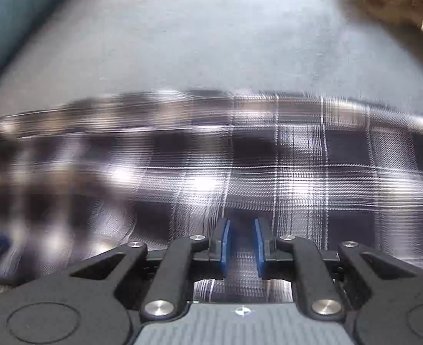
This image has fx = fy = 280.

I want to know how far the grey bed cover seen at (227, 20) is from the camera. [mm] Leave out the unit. 250
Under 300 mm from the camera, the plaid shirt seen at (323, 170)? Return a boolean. True
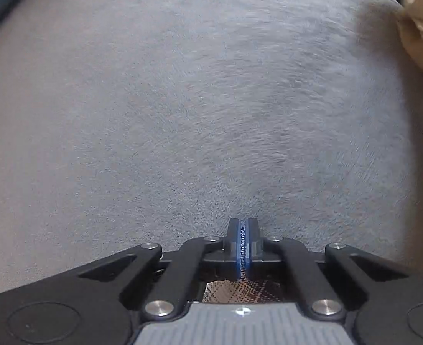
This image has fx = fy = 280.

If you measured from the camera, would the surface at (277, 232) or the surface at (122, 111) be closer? surface at (277, 232)
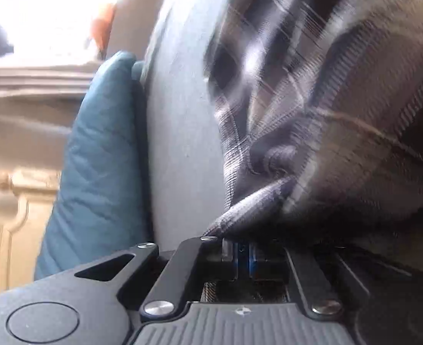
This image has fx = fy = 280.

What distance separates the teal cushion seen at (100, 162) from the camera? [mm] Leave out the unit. 516
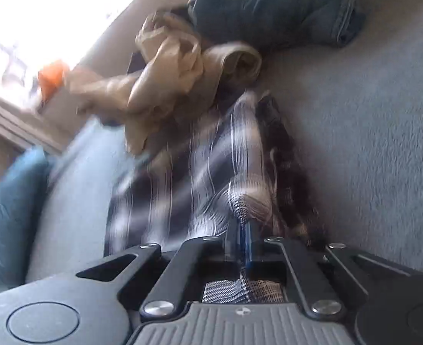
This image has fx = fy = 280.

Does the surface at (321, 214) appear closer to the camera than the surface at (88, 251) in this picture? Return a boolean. True
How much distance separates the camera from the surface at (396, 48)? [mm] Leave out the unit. 214
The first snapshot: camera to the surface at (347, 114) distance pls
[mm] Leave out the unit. 170
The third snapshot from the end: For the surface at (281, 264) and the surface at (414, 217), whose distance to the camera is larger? surface at (414, 217)
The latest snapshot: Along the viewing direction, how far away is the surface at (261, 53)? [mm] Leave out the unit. 352
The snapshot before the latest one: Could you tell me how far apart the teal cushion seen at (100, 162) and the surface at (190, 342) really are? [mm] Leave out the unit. 515
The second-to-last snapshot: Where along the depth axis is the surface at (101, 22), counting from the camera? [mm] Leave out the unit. 1300
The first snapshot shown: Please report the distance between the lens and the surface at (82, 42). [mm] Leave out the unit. 300
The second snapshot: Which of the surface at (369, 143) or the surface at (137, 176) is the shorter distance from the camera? surface at (369, 143)
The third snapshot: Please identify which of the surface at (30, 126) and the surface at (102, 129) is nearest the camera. surface at (102, 129)
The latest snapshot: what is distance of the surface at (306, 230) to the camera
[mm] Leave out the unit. 190
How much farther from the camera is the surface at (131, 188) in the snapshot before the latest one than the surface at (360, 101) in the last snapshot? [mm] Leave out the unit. 292
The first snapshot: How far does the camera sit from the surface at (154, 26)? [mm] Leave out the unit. 273
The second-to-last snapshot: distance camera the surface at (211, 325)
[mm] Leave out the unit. 53
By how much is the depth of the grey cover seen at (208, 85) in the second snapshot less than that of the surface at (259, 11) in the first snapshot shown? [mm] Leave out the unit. 69
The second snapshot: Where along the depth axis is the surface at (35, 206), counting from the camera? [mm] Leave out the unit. 185
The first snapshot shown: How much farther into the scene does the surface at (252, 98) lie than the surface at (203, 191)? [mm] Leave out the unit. 43
